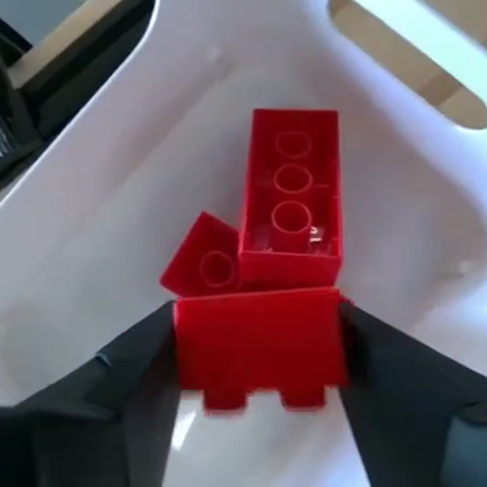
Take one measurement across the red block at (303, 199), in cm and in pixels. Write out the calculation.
Actual size: about 3.1 cm
Endpoints: (245, 199), (340, 199)
Size in the image = 340 - 245 = 95 px
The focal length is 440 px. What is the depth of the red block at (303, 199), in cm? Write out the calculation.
Distance from the camera = focal length * actual size / size in the image = 440 * 3.1 / 95 = 14.4 cm
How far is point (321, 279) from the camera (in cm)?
13.5
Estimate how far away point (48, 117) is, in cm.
18.4
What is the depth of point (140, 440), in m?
0.068
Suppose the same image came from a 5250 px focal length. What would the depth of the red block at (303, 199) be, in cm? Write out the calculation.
Distance from the camera = focal length * actual size / size in the image = 5250 * 3.1 / 95 = 171.3 cm
